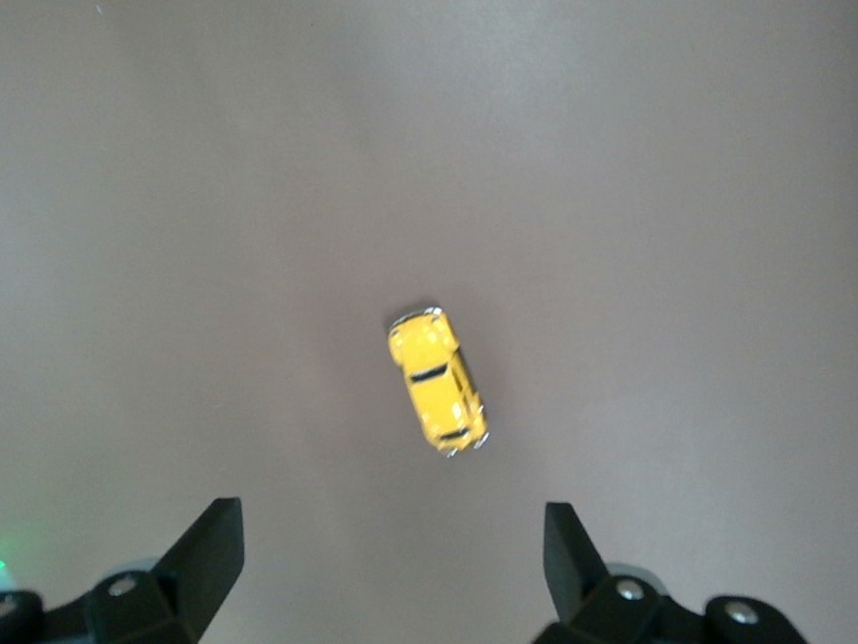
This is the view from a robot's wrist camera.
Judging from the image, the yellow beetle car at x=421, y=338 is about 10.9 centimetres long.
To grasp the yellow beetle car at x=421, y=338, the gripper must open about 4.4 centimetres.
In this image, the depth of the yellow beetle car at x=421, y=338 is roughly 37.1 centimetres.
